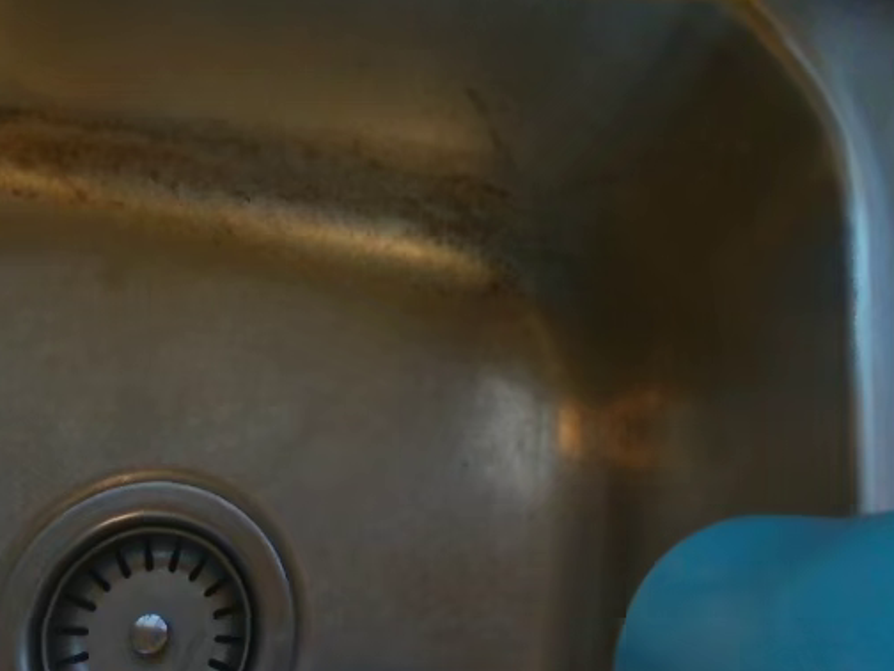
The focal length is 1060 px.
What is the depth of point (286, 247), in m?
0.457
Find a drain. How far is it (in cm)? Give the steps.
Position in the image: (153, 602)
Edge pixels: (50, 599), (249, 599)
Span in pixels = 249 - 50 = 199 px
Actual span ≈ 7.4 cm
Depth = focal length · actual span / span in pixels = 1060 · 7.4 / 199 = 39.4 cm
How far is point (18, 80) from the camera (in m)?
0.410
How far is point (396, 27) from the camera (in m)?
0.352
